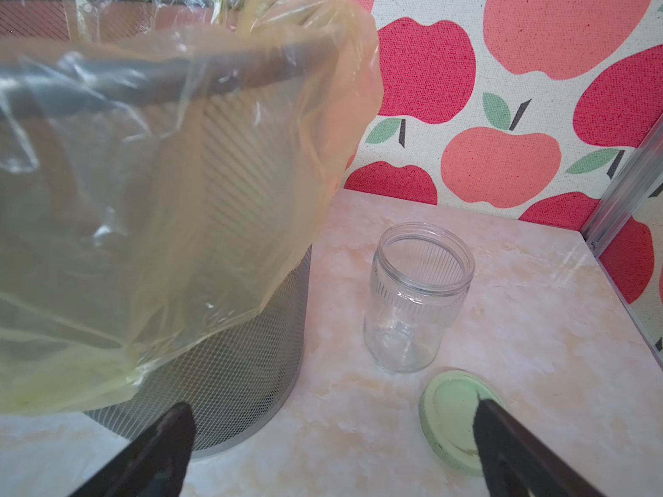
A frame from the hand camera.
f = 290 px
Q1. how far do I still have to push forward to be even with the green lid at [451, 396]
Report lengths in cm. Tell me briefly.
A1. 13.3 cm more.

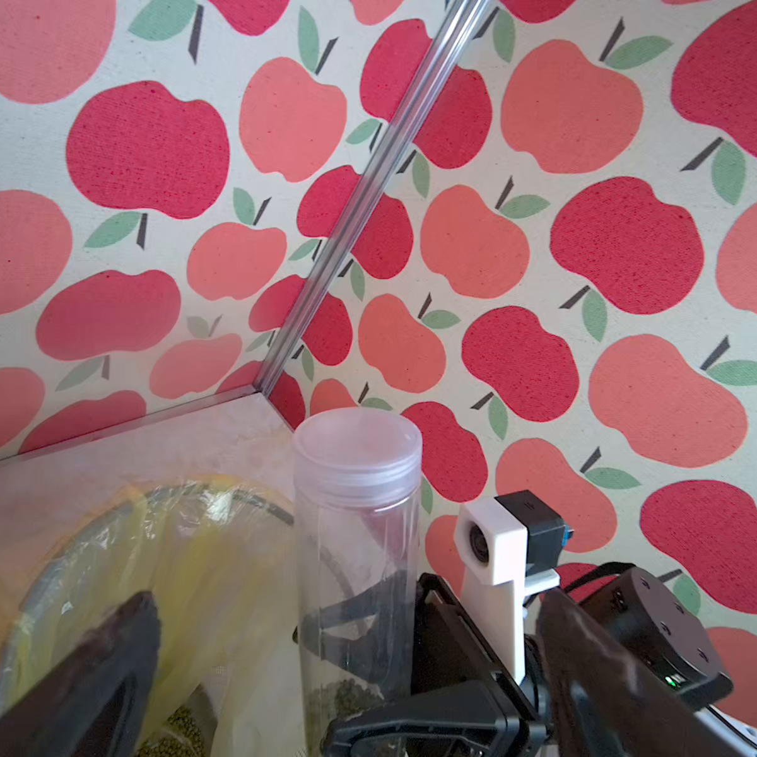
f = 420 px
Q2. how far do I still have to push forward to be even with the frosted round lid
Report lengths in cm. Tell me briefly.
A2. 6.9 cm more.

